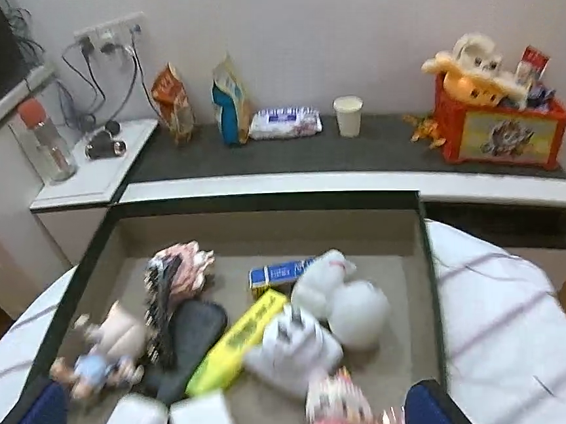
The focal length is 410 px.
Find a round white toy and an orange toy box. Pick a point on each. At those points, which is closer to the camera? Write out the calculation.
Round white toy: pixel (359, 312), depth ≈ 25.3 cm
Orange toy box: pixel (501, 135), depth ≈ 76.4 cm
Compare the depths: 25.3 < 76.4
Answer: round white toy
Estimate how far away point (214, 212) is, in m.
0.355
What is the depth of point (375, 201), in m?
0.312
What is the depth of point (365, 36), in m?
0.894
